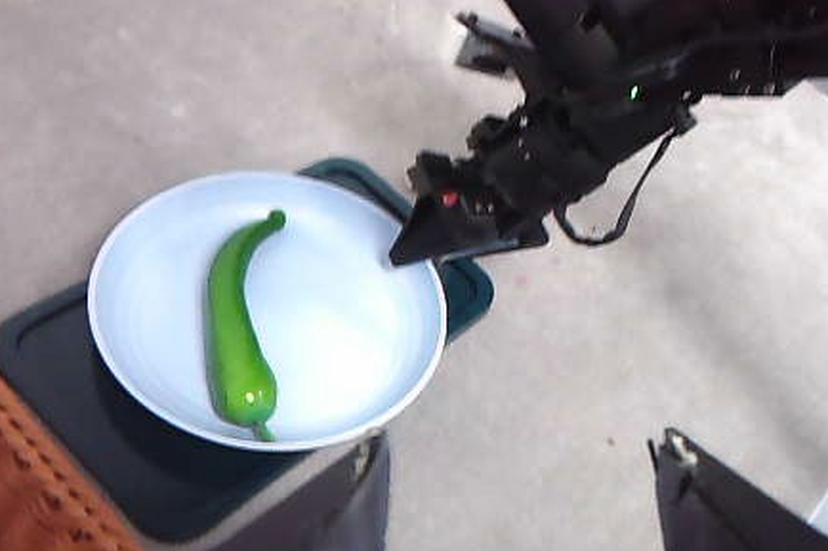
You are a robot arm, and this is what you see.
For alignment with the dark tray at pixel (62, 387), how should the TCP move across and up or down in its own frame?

24.9 cm to the left; 14.4 cm down

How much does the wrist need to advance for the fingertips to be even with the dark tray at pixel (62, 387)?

30.3 cm

